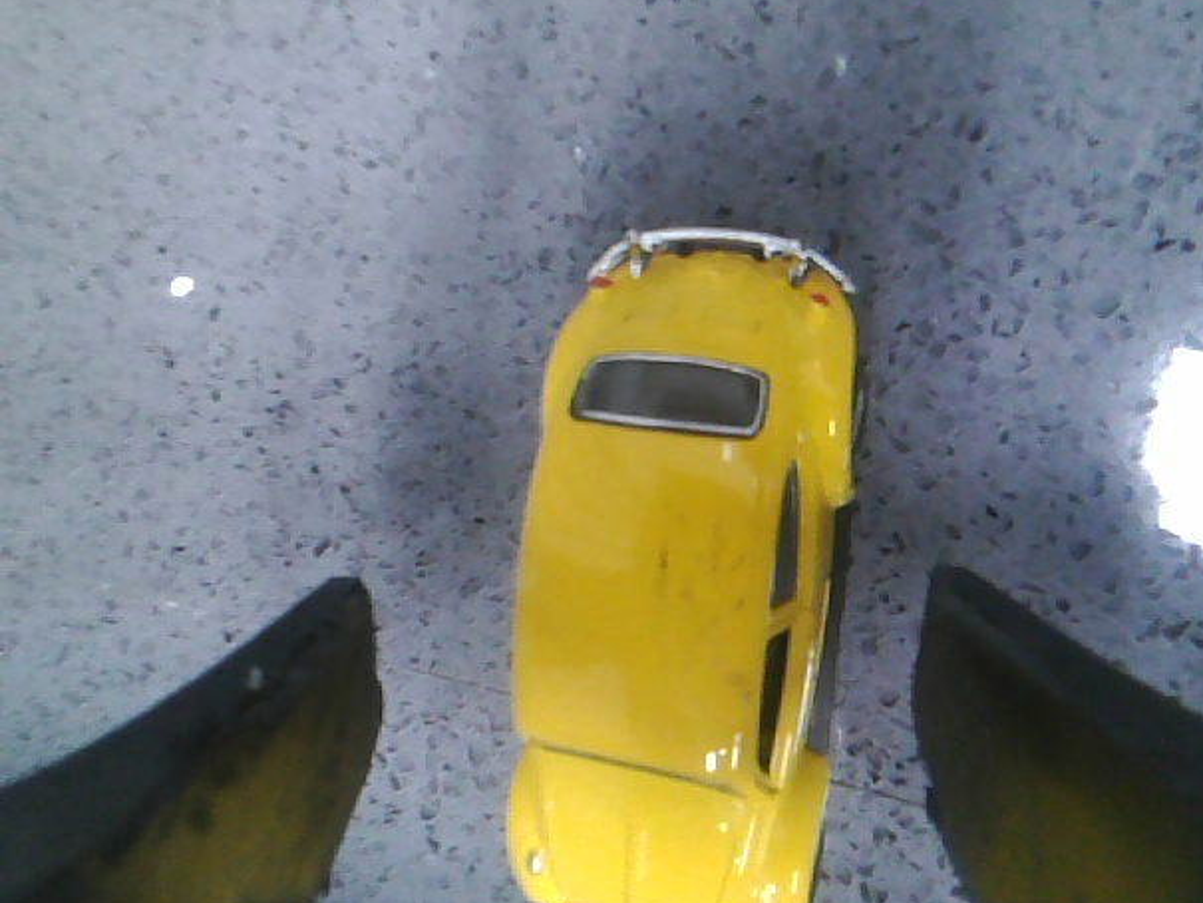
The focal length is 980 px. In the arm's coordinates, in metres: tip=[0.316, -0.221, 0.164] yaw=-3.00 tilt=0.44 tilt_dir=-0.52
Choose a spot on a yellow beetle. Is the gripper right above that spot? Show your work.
Yellow beetle: at (690, 486)
Spot straight below the gripper: (651, 673)
Offset right in the image: about 0.003 m
Offset up in the image: about 0.023 m
Image right, in the arm's axes = (cos(yaw), sin(yaw)) = (cos(-3.00), sin(-3.00)) = (-0.990, -0.141)
Image up, in the arm's axes = (-sin(yaw), cos(yaw)) = (0.141, -0.990)
Move = offset right * image right + offset up * image up = 0.003 * (-0.990, -0.141) + 0.023 * (0.141, -0.990) = (0.000, -0.023) m
Target = tip + move = (0.316, -0.221) + (0.000, -0.023) = (0.316, -0.244) m
Distance to move = sqrt(0.000^2 + (-0.023)^2) = 0.023 m
Lined up (within 0.02 m)? 0.023 >= 0.02, so no
